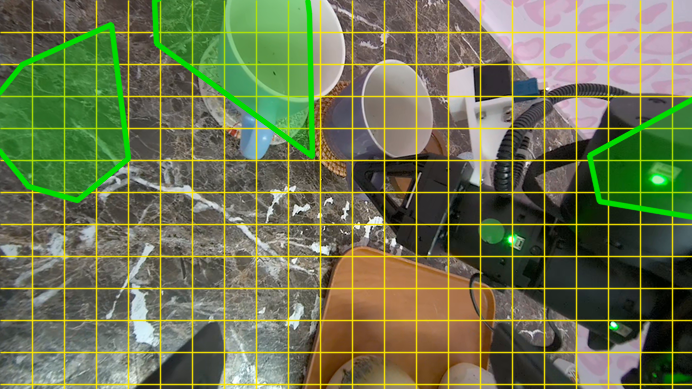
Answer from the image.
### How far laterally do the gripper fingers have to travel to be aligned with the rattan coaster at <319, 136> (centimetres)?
Left 3.5 cm.

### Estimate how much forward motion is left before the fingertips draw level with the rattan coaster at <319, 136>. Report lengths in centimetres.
Approximately 23.6 cm.

